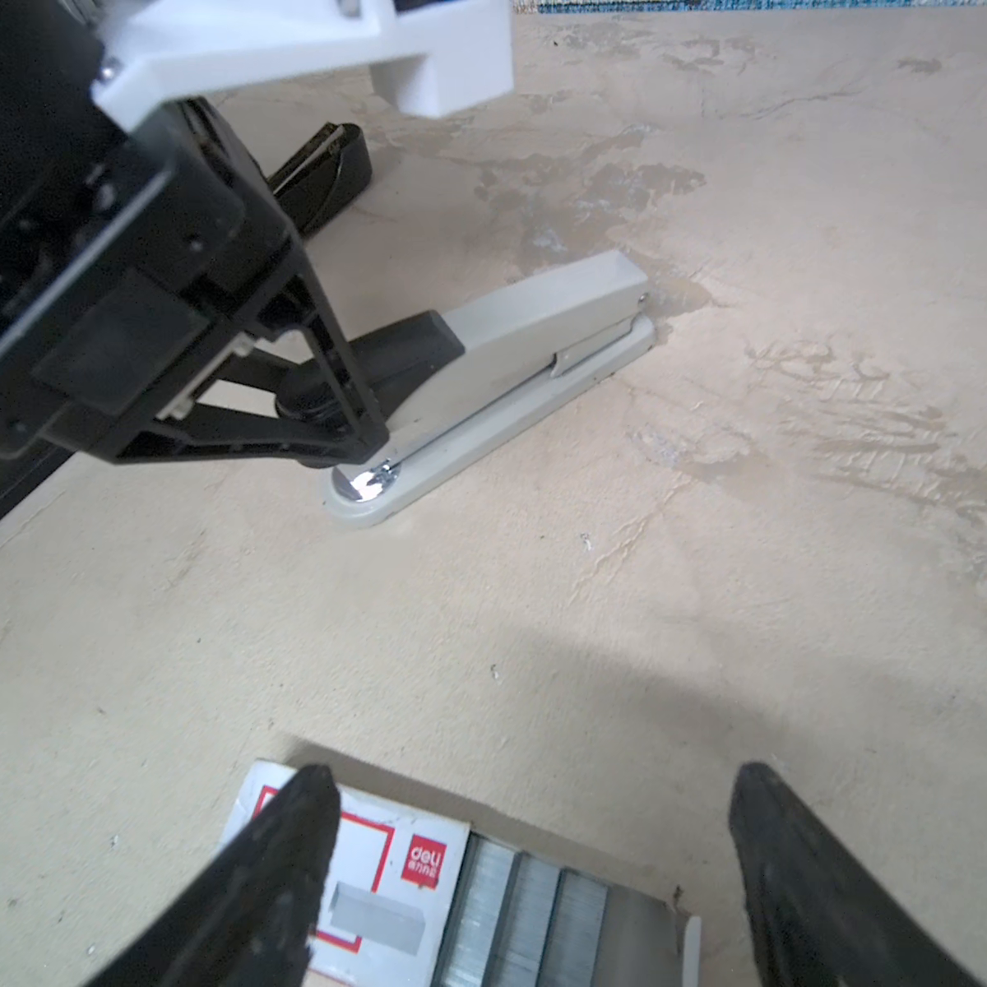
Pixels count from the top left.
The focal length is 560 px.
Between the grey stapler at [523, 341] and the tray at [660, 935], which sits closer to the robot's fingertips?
The tray
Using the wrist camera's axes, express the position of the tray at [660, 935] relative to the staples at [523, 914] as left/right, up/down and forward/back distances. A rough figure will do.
Right: 35 mm / down: 4 mm / back: 1 mm
